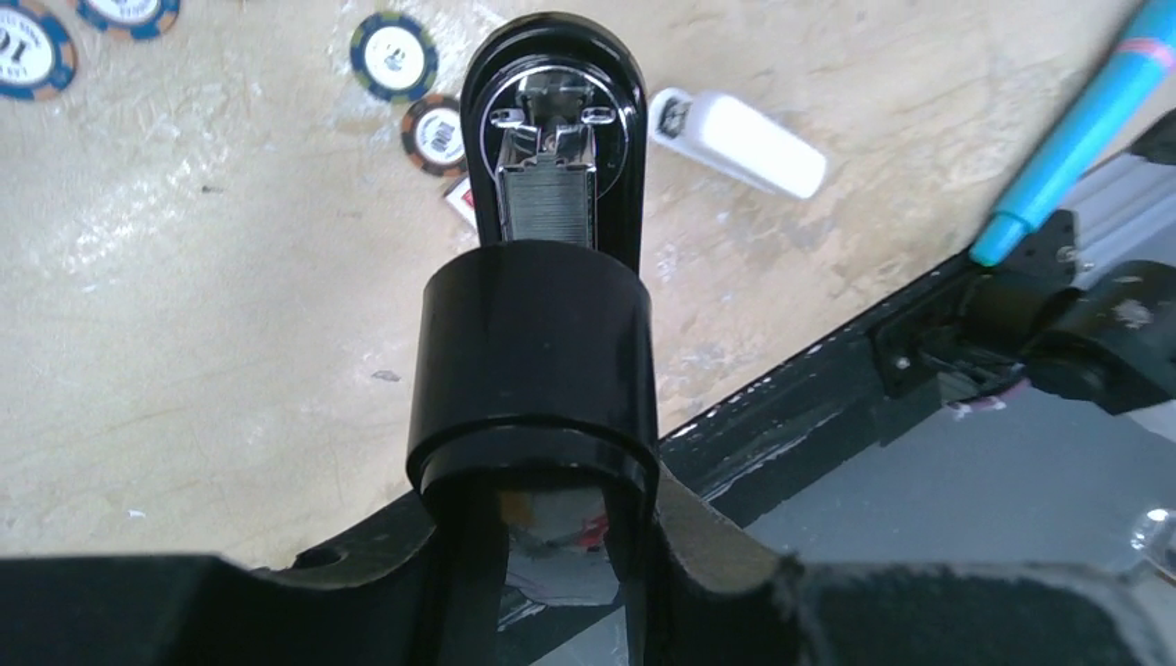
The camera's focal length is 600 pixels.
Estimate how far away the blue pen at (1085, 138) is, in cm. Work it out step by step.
Real size ≈ 3.3 cm
Endpoints: (1062, 121), (1101, 150)
Apparent size = √((1101 - 1062)² + (150 - 121)²) = 49 px
Depth = focal length × real size / apparent size = 600 × 3.3 / 49 = 40.4 cm
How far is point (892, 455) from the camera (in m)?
0.501
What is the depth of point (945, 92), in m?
0.400
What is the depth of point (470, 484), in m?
0.089
